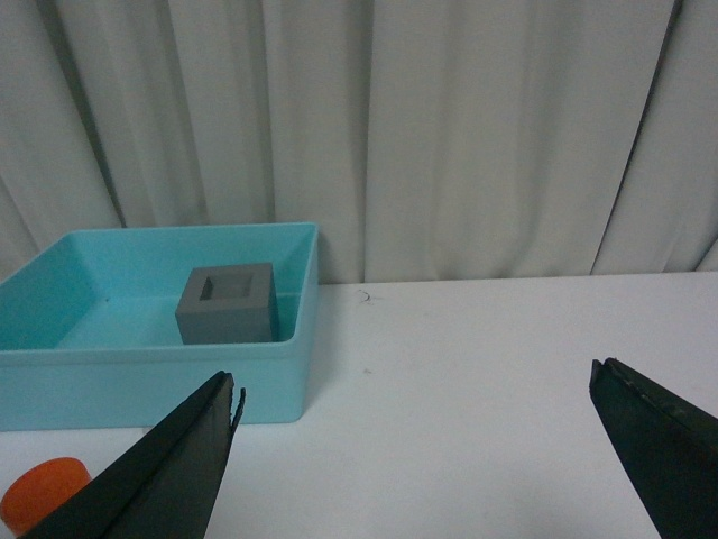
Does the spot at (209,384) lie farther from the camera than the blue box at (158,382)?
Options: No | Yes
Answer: No
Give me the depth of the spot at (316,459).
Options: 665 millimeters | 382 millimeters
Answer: 382 millimeters
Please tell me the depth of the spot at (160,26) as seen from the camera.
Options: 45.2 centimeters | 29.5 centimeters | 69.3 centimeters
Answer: 45.2 centimeters
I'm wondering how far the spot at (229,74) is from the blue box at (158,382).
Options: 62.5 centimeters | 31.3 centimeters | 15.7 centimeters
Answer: 31.3 centimeters
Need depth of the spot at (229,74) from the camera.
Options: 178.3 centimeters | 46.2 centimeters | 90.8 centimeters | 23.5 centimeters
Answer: 46.2 centimeters
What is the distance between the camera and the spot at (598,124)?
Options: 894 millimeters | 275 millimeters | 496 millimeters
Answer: 496 millimeters
